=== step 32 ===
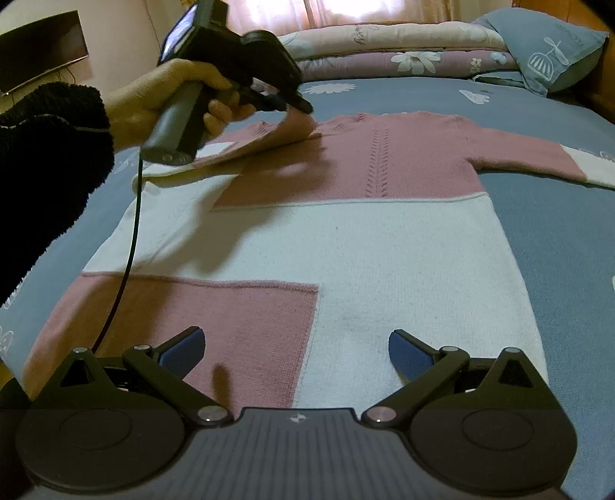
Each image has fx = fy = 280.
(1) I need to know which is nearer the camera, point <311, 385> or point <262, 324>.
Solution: point <311, 385>
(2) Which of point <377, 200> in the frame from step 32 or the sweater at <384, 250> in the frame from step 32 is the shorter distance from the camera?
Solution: sweater at <384, 250> in the frame from step 32
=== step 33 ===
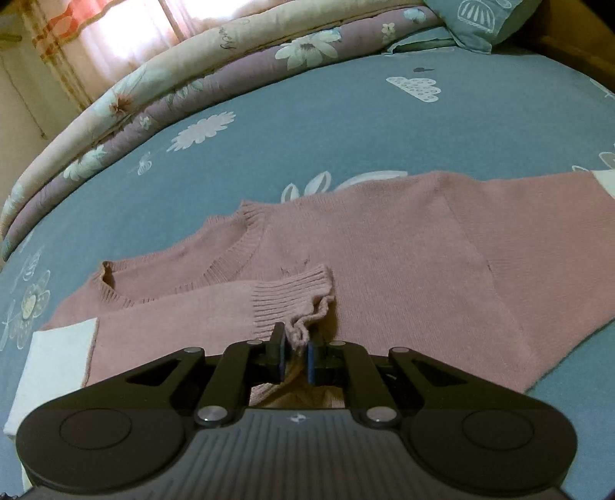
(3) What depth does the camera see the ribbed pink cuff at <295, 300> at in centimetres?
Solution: 15.7
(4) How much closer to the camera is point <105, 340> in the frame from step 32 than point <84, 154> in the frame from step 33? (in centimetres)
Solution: 45.4
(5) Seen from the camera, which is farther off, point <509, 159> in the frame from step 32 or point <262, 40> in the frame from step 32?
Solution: point <509, 159> in the frame from step 32
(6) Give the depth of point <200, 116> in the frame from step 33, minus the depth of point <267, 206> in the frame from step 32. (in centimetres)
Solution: 31.2
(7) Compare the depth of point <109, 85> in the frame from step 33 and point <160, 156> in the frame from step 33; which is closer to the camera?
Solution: point <160, 156> in the frame from step 33
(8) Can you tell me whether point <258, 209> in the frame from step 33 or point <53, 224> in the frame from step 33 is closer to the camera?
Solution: point <258, 209> in the frame from step 33
